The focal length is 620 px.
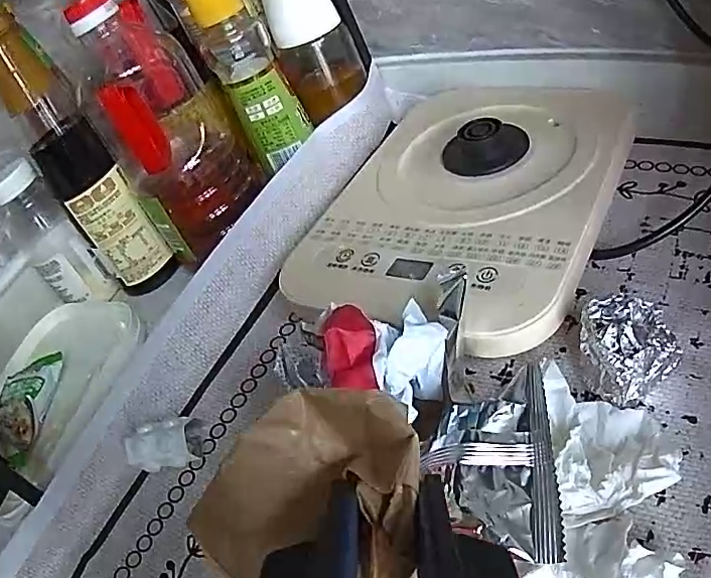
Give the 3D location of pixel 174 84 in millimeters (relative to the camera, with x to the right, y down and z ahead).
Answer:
(-117, -133, 373)

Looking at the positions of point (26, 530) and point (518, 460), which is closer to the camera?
point (518, 460)

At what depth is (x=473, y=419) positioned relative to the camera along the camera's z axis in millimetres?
230

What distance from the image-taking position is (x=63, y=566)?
30.1 cm

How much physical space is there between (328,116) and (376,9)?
0.325 ft

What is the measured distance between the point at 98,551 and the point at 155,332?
0.437ft

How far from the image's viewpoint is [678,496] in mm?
215

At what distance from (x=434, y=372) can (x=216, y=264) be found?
0.641 ft

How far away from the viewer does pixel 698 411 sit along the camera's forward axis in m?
0.236

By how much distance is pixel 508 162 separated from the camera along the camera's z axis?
361 mm

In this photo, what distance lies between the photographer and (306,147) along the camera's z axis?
44.5 cm

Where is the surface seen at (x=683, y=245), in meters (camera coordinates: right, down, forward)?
(0.179, -0.027, 0.305)

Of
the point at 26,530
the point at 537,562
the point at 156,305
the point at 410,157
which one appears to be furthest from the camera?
the point at 156,305

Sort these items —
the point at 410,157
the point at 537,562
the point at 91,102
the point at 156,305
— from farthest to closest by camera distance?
1. the point at 156,305
2. the point at 410,157
3. the point at 91,102
4. the point at 537,562

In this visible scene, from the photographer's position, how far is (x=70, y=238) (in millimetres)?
445

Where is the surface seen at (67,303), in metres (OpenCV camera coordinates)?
(-0.238, 0.009, 0.473)

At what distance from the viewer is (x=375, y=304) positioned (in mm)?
319

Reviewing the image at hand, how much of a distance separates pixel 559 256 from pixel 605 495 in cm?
12.3

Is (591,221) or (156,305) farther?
(156,305)

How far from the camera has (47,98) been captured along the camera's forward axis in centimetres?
37.4

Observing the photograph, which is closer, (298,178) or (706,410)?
(706,410)

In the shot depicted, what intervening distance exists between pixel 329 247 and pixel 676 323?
20.0 cm

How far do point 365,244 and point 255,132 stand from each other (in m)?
0.140
